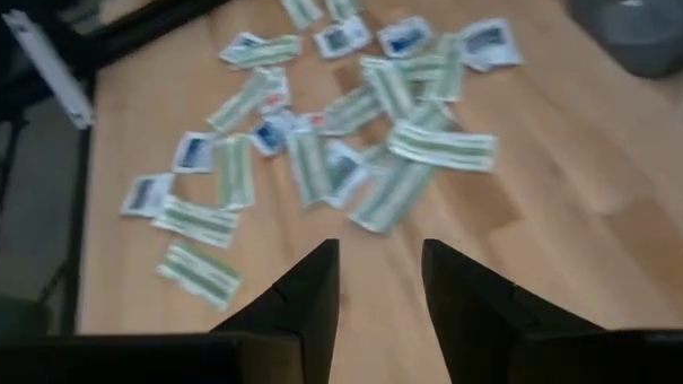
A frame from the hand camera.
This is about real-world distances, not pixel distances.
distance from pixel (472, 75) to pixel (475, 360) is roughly 12.4 inches
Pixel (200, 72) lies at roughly 18.2 inches from the camera.
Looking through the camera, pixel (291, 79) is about 16.0 inches away.
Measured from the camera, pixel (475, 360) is 2.8 inches away.
